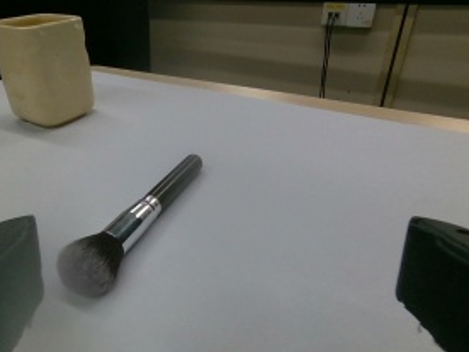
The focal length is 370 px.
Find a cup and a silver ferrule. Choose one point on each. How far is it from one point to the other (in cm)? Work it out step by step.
Cup: at (36, 39), depth ≈ 37.0 cm
Silver ferrule: at (126, 228), depth ≈ 23.8 cm
Gap in the image plane ≈ 21.3 cm
Depth gap = 37.0 - 23.8 = 13.2 cm
Straight-line distance = √(gap in the image plane² + depth gap²) = √(21.3² + 13.2²) = 25.1 cm
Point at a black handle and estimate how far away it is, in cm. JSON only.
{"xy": [165, 191], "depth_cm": 27.7}
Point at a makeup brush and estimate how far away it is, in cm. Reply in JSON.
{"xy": [89, 259], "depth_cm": 20.4}
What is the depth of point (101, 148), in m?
0.376
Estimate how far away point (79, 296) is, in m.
0.213
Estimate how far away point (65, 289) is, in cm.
21.8
